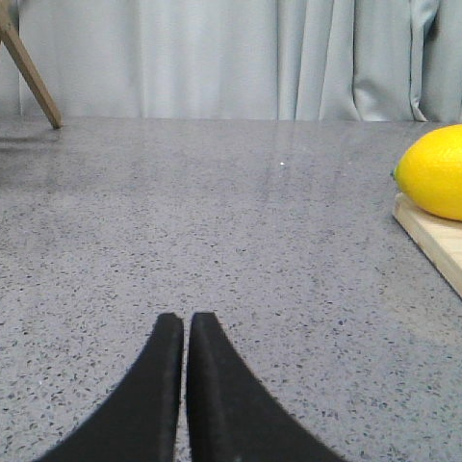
Taking rightward in the camera view as positive, is the sideways position of the lemon minus that of the gripper positive or negative?
A) positive B) negative
A) positive
Which side of centre, left or right, is the only one the lemon is present in?
A) left B) right
B) right
